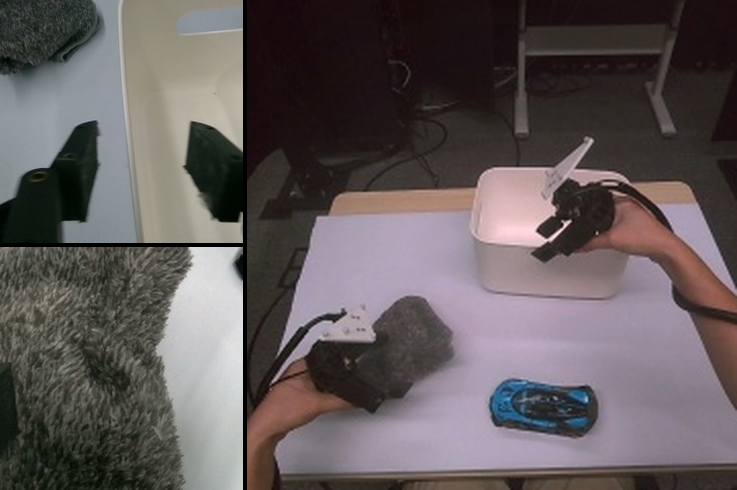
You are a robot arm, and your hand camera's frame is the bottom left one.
Input: The point at x=76, y=285 or the grey fuzzy cloth @ x=38, y=369, which one's closer?
Output: grey fuzzy cloth @ x=38, y=369
Input: The point at x=117, y=488 and the point at x=222, y=480: which one is nearer to the camera?
Output: point at x=117, y=488
Input: Say the depth of the point at x=55, y=358. In cm, please. Round it.
Output: 12
Input: Estimate the camera's range to the point at x=55, y=448. In cm, please. Round it.
Output: 10
